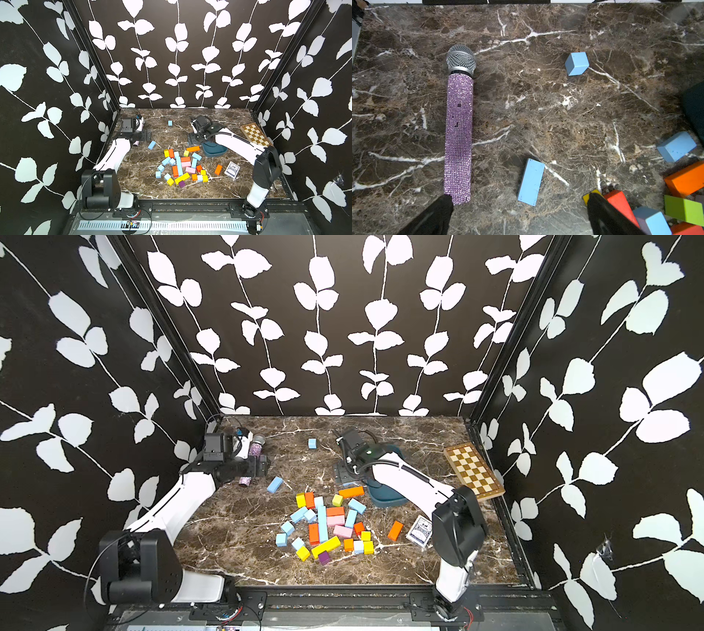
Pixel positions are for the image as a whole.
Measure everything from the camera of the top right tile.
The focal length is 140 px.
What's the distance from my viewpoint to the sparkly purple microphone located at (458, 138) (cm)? 20.0 centimetres
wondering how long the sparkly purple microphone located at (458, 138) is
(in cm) 22.8 centimetres
